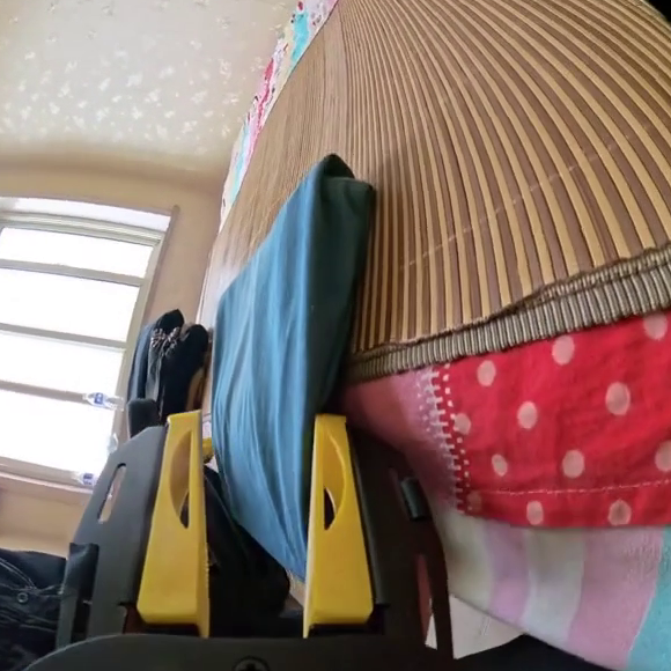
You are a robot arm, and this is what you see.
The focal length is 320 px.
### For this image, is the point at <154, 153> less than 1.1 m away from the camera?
No.

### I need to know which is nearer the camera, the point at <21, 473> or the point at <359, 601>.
The point at <359, 601>.

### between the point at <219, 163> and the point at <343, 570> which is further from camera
The point at <219, 163>.

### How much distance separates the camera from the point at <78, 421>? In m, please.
Approx. 1.501 m.

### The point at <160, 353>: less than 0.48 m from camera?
No.

